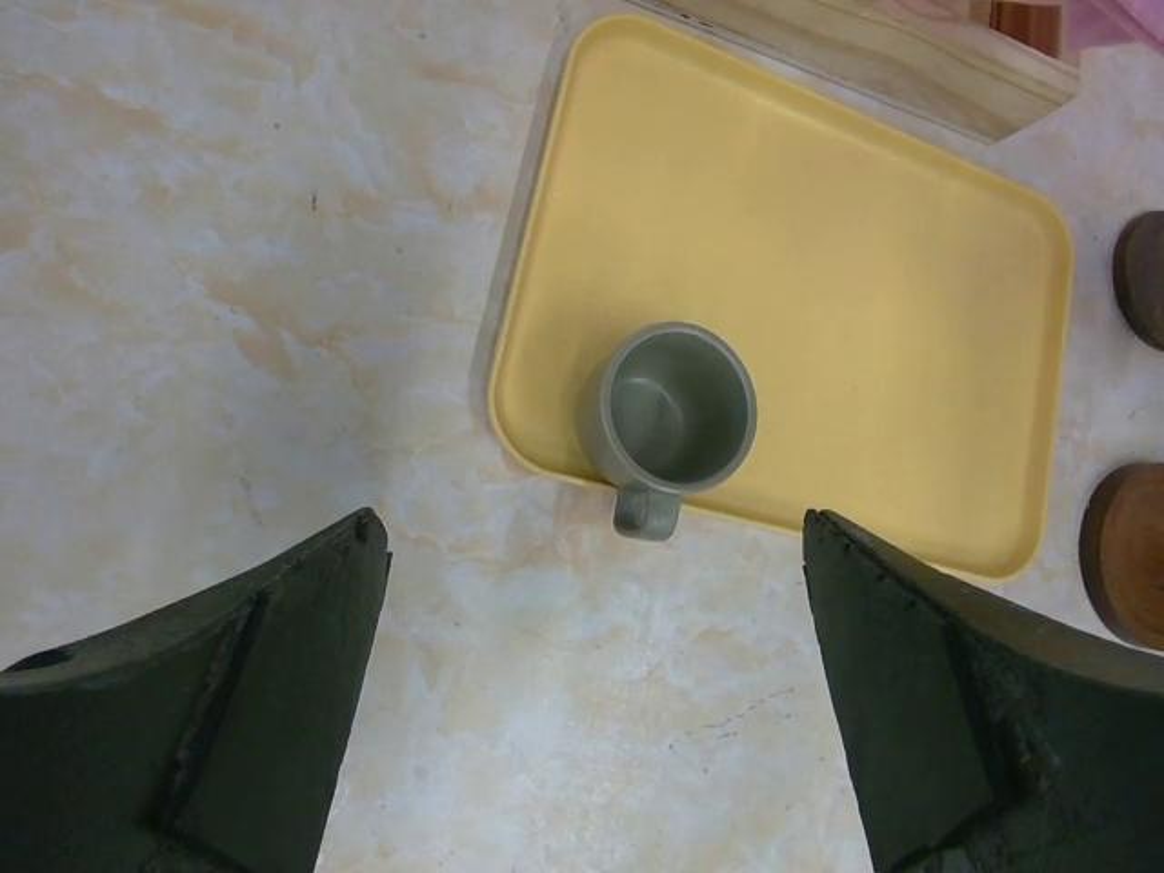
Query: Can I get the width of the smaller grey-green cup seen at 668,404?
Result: 7.1 cm
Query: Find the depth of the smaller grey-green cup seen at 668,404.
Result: The depth is 32.1 cm.
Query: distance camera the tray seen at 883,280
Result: 37.4 cm or so.
